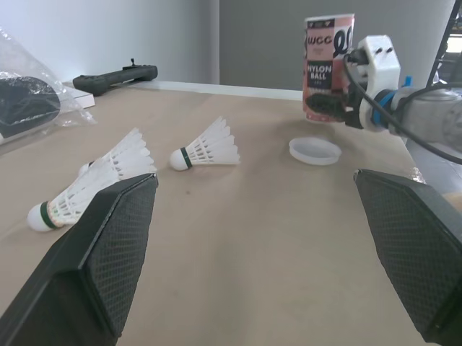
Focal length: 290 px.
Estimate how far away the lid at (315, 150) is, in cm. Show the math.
True size ≈ 6.6 cm
Edges: (290, 149), (341, 153)
Size in pixels = √((341 − 290)² + (153 − 149)²) = 51 px
Distance = focal length × true size ÷ size in pixels = 290 × 6.6 ÷ 51 = 37.5 cm
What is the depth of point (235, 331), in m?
0.16
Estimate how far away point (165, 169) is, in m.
0.33
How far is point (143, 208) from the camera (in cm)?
8.5
